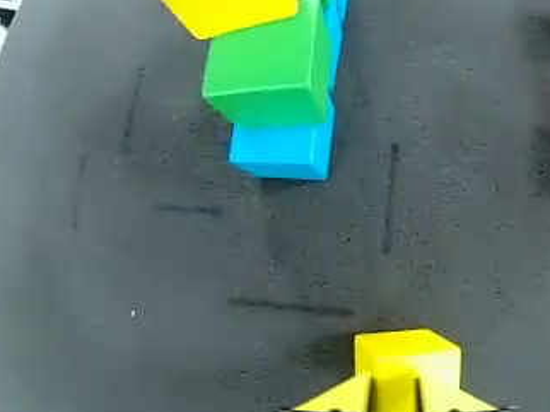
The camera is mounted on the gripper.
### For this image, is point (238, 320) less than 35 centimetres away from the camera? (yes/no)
yes

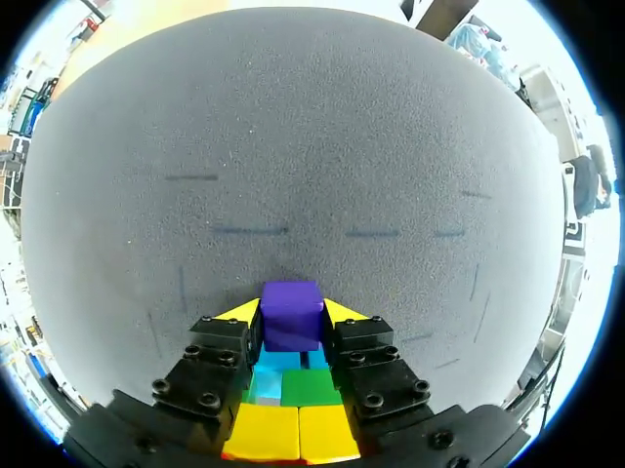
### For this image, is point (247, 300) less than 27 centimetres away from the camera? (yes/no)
yes

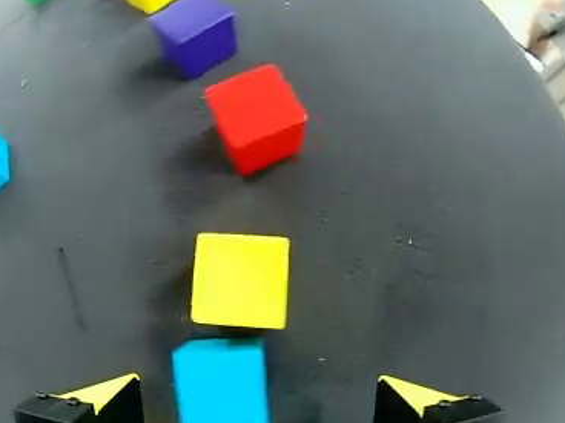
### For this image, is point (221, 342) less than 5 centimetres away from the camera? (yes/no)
no

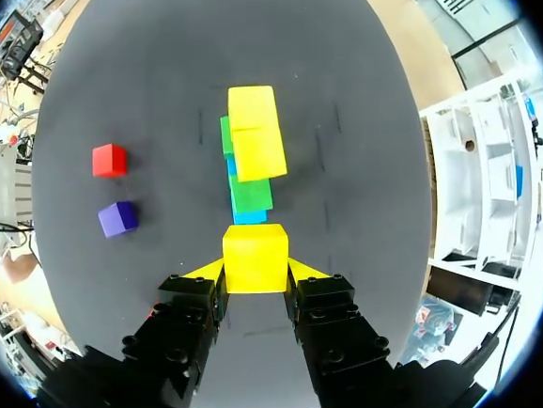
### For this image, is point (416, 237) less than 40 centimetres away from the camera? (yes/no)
yes

